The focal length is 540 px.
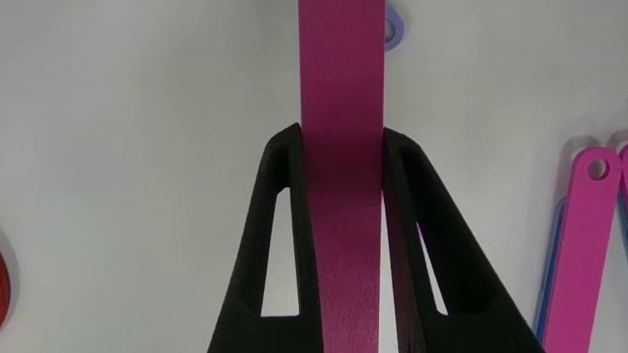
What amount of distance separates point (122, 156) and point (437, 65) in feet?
0.459

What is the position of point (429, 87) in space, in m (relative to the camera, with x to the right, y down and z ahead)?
(0.049, -0.038, 0.228)

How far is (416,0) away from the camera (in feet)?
0.732

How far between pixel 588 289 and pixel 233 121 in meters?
0.167

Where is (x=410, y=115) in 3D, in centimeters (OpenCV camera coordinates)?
(4.1, -2.6, 22.9)

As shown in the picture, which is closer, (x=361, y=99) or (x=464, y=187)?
(x=361, y=99)

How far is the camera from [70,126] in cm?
22.6

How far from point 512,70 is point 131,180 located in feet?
0.556

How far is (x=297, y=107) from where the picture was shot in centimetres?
22.8

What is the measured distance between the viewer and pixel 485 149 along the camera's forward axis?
232mm

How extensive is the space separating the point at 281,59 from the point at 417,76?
5.8 centimetres

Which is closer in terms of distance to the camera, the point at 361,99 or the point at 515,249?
the point at 361,99

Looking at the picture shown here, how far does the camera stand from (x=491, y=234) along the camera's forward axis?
23.8 centimetres

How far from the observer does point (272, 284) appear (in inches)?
9.37

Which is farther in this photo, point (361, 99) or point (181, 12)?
point (181, 12)

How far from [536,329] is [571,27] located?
0.133 metres

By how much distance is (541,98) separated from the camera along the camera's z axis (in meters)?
0.230

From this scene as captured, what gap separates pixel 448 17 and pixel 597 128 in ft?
0.266

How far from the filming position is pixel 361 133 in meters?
0.125

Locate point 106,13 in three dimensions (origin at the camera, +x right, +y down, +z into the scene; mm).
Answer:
(-86, -68, 220)

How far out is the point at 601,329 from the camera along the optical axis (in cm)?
24.6
